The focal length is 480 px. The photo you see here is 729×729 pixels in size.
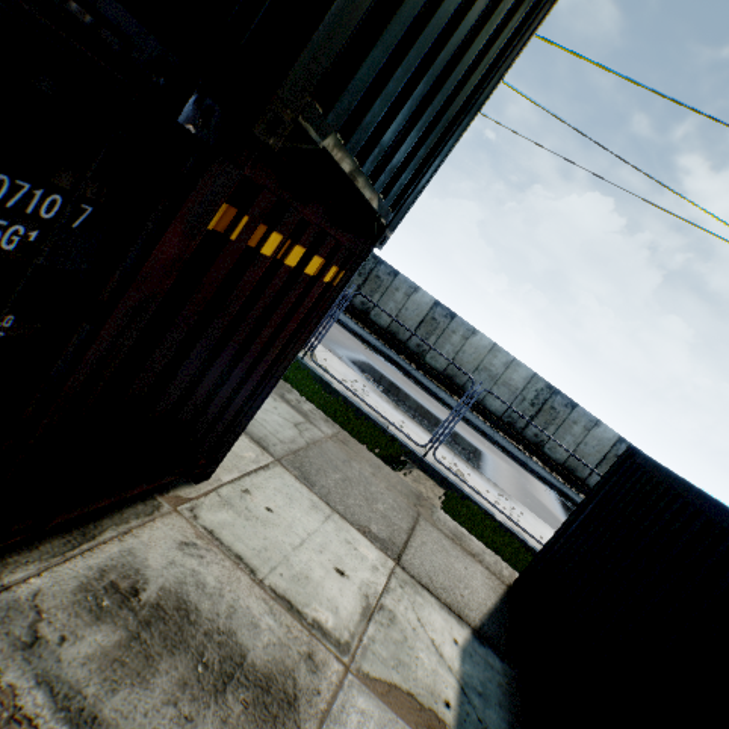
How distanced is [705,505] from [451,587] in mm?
3323

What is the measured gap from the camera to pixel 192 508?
4.71 metres

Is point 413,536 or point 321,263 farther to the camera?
point 413,536

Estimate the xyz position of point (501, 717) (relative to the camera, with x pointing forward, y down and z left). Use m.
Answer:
(4.77, 3.53, -1.39)

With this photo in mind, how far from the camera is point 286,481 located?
246 inches

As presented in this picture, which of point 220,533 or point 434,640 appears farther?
point 434,640

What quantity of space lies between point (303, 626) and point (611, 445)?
71.8 feet

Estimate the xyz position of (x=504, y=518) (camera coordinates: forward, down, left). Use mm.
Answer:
(11022, 3561, -3285)

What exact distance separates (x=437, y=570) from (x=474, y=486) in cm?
506

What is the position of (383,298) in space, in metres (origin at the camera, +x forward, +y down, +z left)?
(25.11, -3.41, -1.09)

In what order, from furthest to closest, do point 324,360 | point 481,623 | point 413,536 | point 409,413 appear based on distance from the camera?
1. point 409,413
2. point 324,360
3. point 413,536
4. point 481,623

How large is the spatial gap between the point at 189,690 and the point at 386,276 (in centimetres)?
2298

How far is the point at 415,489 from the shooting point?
8966 millimetres

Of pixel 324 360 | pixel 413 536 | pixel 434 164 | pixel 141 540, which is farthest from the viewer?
pixel 324 360

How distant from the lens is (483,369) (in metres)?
23.8

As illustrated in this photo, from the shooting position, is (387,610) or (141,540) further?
(387,610)

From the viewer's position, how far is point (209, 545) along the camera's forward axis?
14.5 feet

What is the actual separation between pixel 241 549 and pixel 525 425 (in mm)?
20810

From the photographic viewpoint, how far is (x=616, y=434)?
22.2 metres

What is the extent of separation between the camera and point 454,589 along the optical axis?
6517 mm

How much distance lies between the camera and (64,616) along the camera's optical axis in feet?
10.2

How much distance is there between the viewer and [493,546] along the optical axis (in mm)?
8991

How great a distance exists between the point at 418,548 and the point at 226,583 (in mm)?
3472
